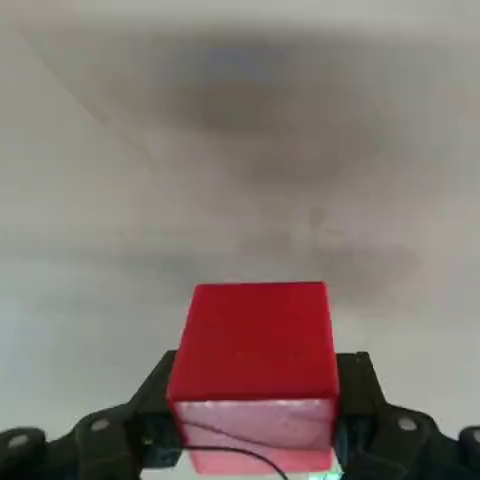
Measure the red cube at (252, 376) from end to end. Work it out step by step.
Physical span: about 5.4 cm
Edges: (251, 284), (254, 451)
Span in the image = sqrt((254 - 251)^2 + (451 - 284)^2) = 167 px
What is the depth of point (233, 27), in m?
0.15
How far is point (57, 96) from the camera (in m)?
0.16
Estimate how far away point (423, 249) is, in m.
0.21
